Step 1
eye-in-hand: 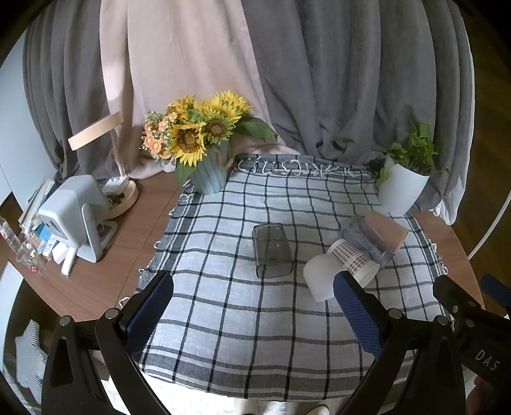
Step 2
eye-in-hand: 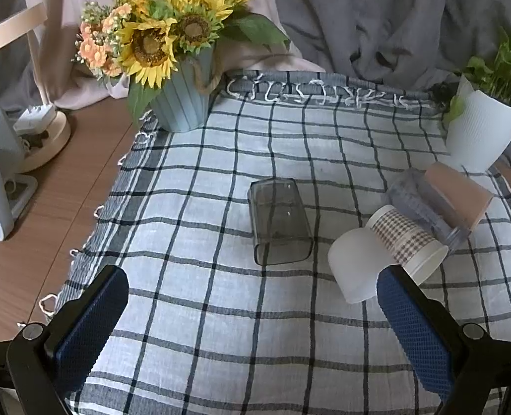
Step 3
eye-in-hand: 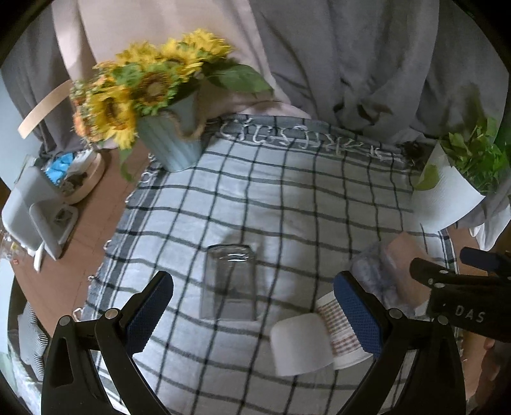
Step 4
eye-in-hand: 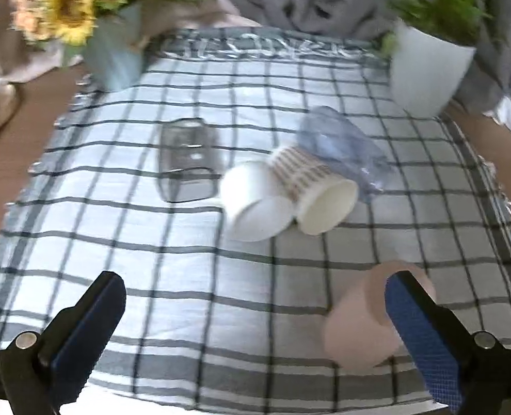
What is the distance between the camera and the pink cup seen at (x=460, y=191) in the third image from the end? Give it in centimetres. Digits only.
34.9
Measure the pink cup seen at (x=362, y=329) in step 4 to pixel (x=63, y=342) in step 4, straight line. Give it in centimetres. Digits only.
18.8
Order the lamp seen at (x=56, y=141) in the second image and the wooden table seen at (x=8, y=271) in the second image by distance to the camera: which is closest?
wooden table
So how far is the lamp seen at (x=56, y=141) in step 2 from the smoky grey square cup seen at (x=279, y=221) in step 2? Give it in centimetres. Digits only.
44.8
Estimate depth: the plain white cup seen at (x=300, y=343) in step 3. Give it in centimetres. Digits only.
16.4
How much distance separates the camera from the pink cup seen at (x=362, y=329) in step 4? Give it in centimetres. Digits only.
20.0
